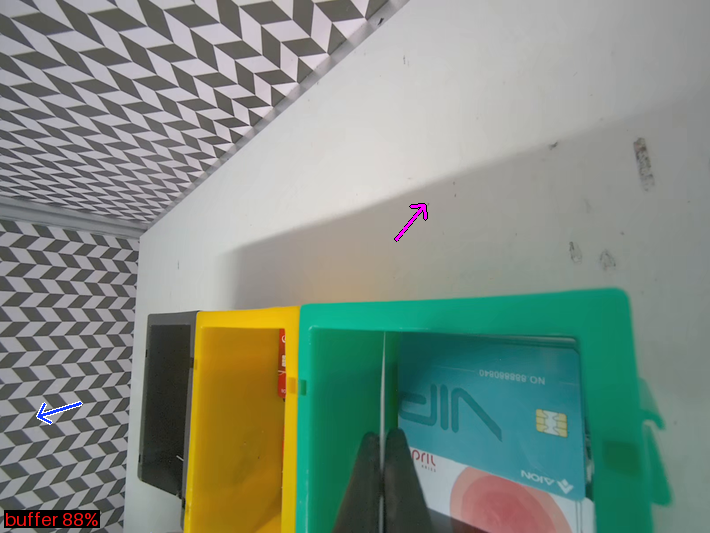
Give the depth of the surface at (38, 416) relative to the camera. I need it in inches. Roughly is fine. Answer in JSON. {"value_in": 22}
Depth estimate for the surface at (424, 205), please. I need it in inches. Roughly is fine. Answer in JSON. {"value_in": 8}
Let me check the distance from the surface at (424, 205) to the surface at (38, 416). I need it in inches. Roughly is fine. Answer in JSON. {"value_in": 31}
